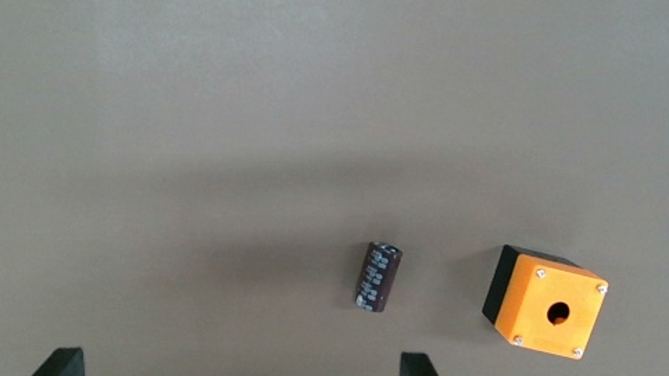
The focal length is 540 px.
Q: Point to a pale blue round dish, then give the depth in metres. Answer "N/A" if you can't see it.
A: N/A
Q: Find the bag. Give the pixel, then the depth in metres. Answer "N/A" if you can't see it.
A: N/A
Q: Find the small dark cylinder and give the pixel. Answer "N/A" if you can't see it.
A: (379, 276)
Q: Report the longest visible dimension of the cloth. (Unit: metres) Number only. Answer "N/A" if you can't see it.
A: N/A
